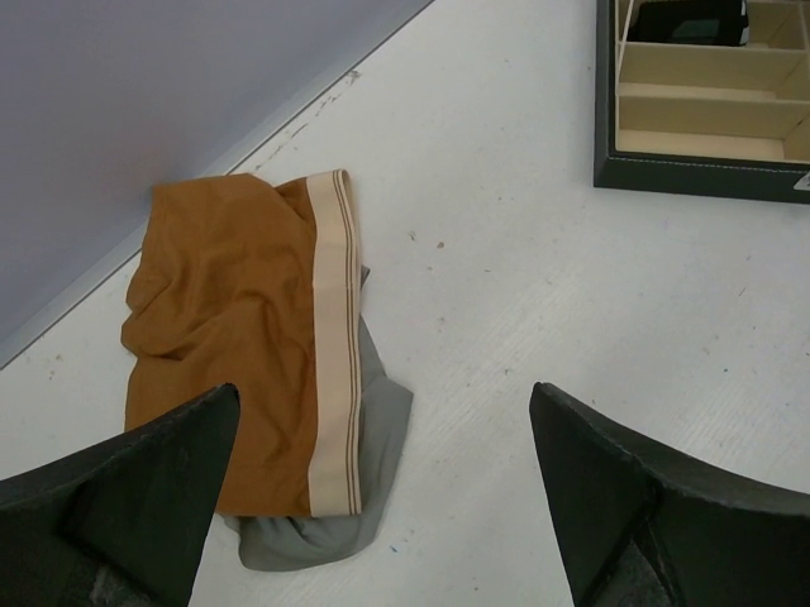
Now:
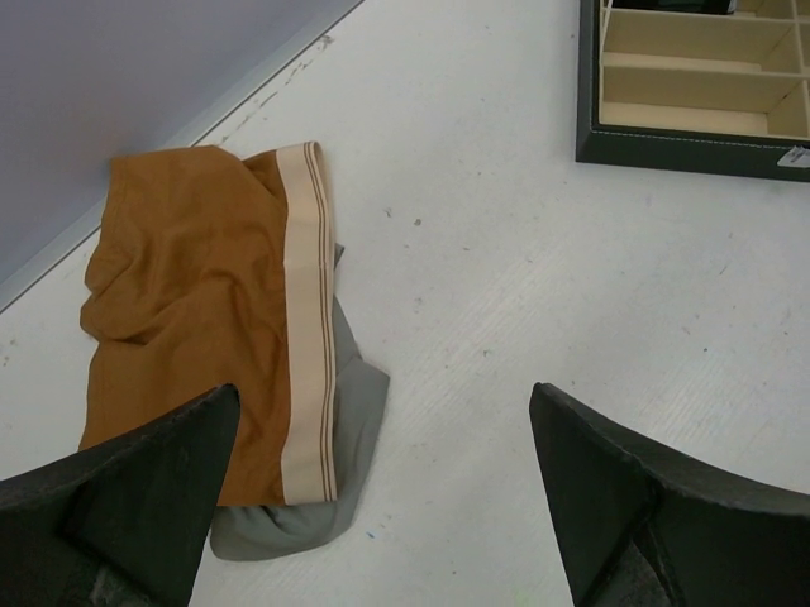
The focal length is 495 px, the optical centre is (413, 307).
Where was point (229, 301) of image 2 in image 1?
[261, 320]
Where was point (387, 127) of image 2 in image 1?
[412, 155]
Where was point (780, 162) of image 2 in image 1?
[796, 186]
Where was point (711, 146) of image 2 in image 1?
[727, 170]
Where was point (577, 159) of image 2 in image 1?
[595, 185]
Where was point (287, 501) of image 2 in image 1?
[313, 513]
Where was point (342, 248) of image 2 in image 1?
[368, 270]
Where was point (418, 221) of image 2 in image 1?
[441, 245]
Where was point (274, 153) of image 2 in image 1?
[304, 180]
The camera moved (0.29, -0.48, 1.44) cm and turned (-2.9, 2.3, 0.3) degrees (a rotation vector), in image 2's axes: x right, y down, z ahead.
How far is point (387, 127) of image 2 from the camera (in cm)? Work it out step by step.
Same point in image 1: (412, 155)
Lens distortion: small
Corrected for the turn = (412, 155) rotated by (2.9, -2.3, -0.3) degrees = (391, 127)
Disparity in x = 391 − 387 = 4 px, too small to triangulate
Depth ≈ 45.3 cm
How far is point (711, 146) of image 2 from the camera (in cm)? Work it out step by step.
Same point in image 1: (727, 170)
Lens distortion: small
Corrected for the turn = (727, 170) rotated by (2.9, -2.3, -0.3) degrees = (704, 145)
Disparity in x = 704 − 711 = -7 px, too small to triangulate
Depth ≈ 38.7 cm
